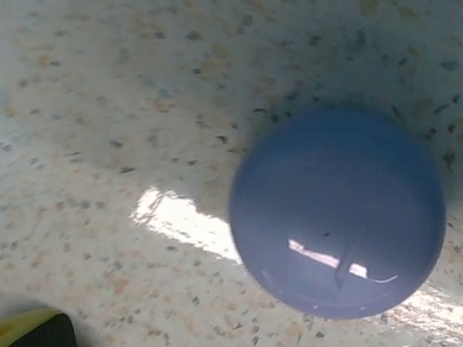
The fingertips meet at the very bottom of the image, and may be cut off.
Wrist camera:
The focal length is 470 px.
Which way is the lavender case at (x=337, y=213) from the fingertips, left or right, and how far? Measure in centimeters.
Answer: Right by 0.8 cm.
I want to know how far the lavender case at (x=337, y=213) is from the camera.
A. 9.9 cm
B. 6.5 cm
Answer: A. 9.9 cm
